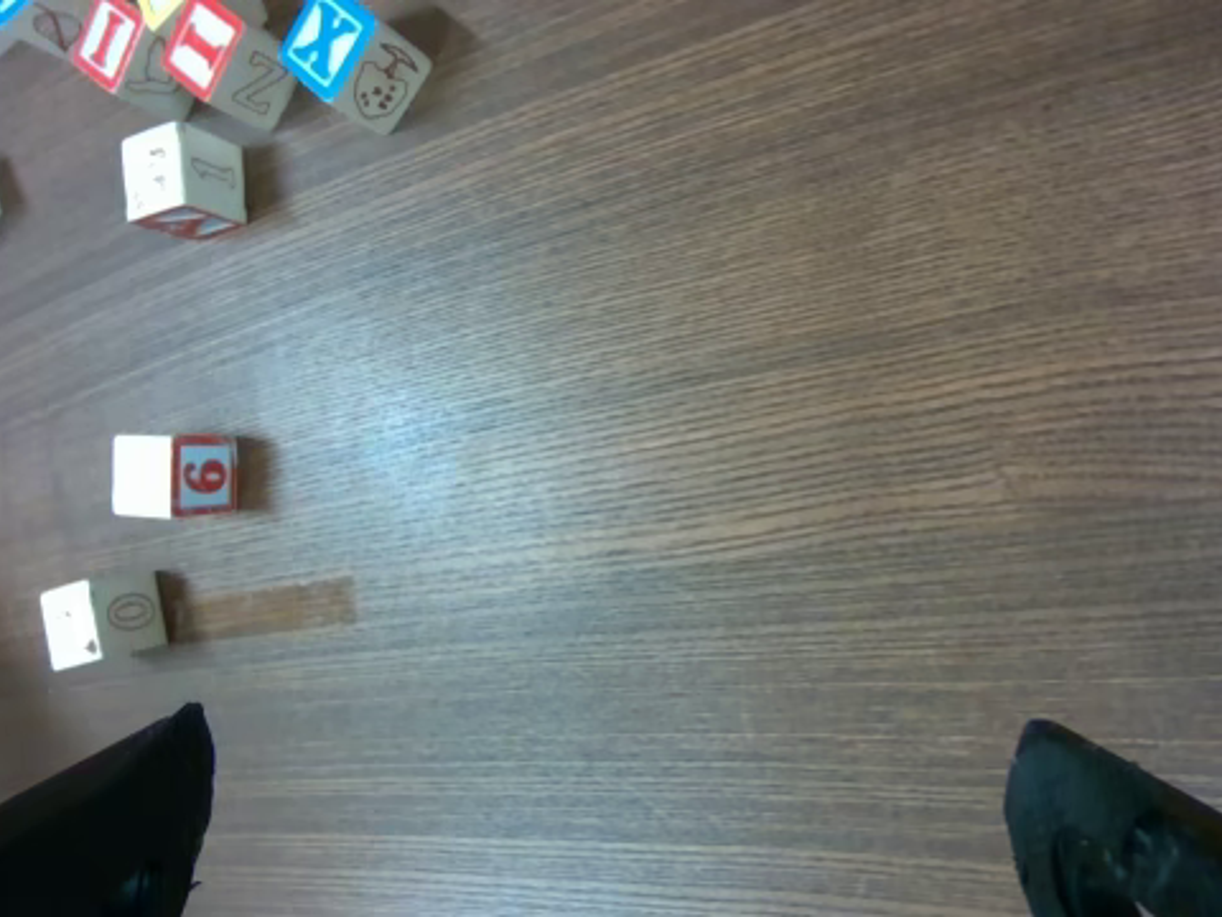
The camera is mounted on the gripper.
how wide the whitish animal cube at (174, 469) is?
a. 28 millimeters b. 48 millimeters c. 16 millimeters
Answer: a. 28 millimeters
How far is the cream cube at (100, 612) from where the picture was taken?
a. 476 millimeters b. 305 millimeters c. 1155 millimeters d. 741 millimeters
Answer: b. 305 millimeters
